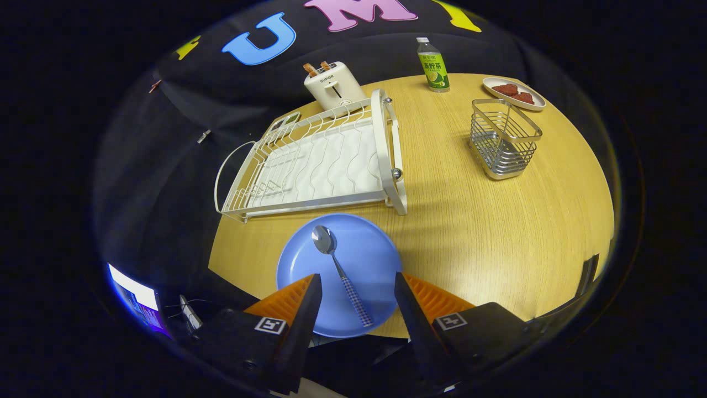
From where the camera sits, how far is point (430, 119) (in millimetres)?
329

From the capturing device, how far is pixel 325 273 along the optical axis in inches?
9.43

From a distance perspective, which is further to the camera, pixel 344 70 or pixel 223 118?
pixel 223 118

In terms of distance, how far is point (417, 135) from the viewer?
31.9 cm

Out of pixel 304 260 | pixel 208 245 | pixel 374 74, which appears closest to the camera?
pixel 304 260

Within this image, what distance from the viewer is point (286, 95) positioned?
0.649 meters

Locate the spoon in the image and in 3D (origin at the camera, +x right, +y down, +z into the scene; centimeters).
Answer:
(338, 265), at (-2.7, 9.2, 23.4)

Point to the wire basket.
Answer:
(504,145)

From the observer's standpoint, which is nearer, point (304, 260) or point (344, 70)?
point (304, 260)

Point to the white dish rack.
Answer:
(320, 165)

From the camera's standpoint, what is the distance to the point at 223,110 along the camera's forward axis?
65.1 cm

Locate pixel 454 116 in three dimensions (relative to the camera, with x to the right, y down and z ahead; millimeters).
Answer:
(208, -224, 306)

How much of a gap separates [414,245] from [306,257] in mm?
162

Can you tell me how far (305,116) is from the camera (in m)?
0.594

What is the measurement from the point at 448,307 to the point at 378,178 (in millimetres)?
245

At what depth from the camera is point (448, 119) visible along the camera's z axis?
1.008 feet

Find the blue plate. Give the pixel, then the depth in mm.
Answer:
[364,249], 230 mm

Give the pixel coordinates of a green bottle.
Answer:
[433, 65]

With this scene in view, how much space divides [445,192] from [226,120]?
3.791 feet

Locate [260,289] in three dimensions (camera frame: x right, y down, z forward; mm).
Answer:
(-198, 193, 292)

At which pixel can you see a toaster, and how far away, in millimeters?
(333, 84), 339 millimeters

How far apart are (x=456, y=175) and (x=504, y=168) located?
7.9 centimetres

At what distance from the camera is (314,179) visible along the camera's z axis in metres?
0.360
